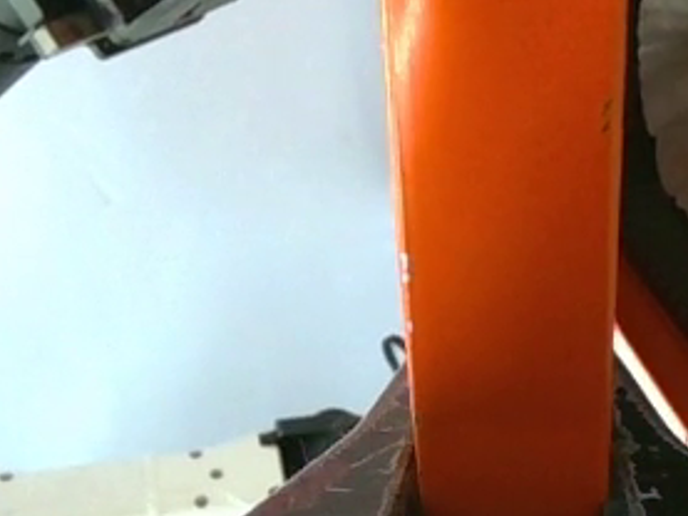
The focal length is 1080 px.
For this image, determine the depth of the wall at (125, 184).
0.890 meters
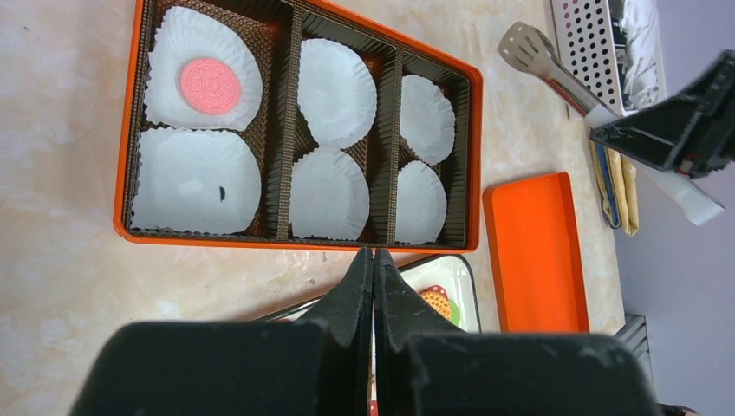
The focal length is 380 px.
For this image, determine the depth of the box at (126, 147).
0.221 meters
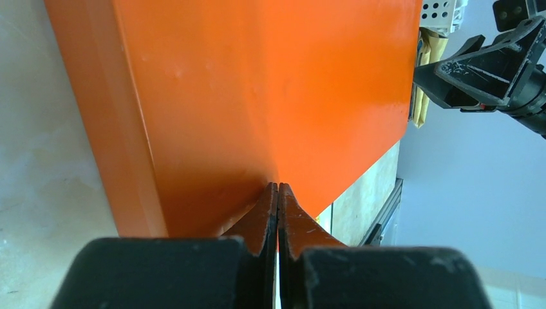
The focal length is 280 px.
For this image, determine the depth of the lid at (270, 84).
0.133 meters
